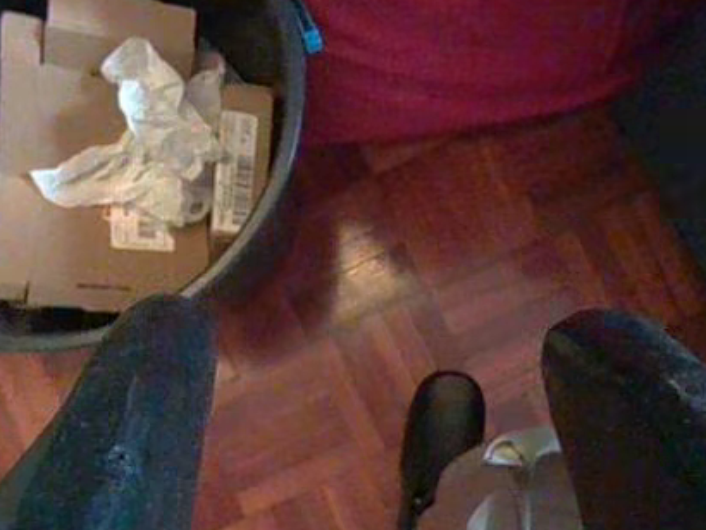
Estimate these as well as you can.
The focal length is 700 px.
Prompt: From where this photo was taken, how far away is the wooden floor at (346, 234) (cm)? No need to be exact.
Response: Roughly 67 cm.

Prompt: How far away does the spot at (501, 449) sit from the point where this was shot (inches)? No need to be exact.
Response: It's roughly 13 in from the lens.

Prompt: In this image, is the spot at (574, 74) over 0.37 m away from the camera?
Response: yes

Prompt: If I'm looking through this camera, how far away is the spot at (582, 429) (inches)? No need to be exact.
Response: Roughly 4 in from the viewpoint.

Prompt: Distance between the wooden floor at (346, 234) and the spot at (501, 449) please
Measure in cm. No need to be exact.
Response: roughly 37 cm

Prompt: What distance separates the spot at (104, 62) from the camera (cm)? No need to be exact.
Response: 50 cm.

